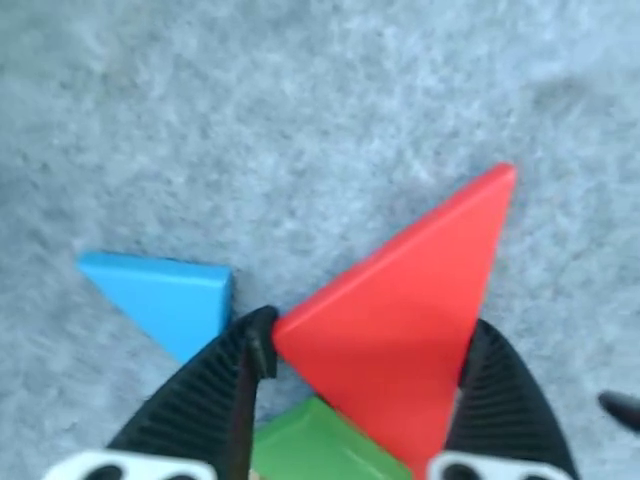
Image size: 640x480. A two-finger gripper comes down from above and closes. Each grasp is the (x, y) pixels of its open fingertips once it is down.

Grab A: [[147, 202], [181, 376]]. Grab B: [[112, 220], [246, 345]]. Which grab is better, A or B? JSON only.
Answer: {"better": "A", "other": "slips"}

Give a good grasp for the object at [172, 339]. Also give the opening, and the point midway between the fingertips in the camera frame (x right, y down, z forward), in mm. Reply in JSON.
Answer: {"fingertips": [[171, 182], [173, 392]], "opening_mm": 59, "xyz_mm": [-39, 14, 111]}

